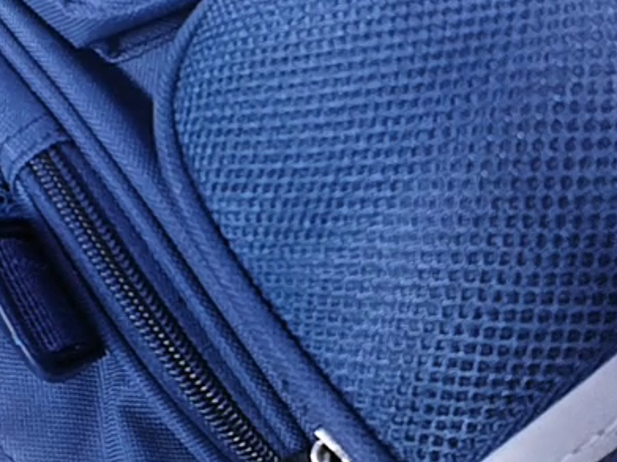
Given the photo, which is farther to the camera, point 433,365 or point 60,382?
point 60,382

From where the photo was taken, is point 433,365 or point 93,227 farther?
point 93,227

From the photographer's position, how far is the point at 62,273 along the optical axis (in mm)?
98

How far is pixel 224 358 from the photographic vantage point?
0.290 feet

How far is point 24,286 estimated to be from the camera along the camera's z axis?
95mm

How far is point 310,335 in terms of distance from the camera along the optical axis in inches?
2.91

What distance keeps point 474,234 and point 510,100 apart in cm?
1.7

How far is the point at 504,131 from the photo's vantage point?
0.06 meters

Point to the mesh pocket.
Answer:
[486, 133]

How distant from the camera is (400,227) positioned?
0.07 m

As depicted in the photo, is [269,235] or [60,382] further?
[60,382]

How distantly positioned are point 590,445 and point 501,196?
32 millimetres

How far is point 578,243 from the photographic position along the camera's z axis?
56 millimetres

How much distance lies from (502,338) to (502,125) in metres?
0.03

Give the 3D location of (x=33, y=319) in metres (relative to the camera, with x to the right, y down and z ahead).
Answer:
(-0.053, 0.018, 0.093)

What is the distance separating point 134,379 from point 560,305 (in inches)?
2.95

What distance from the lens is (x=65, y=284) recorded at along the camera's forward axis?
99mm

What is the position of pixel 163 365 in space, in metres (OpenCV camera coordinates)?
(-0.026, 0.024, 0.091)
